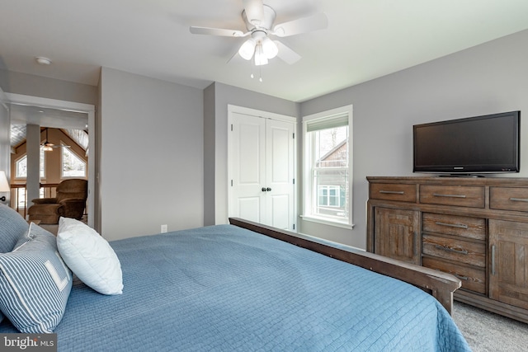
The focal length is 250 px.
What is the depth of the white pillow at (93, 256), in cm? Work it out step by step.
Edge pixels: (58, 227), (123, 288)
Real size ≈ 35.6 cm
Size in the image = √((123 - 58)² + (288 - 227)²) = 89 px
Distance from the camera = focal length · real size / size in the image = 250 · 35.6 / 89 = 100.0 cm
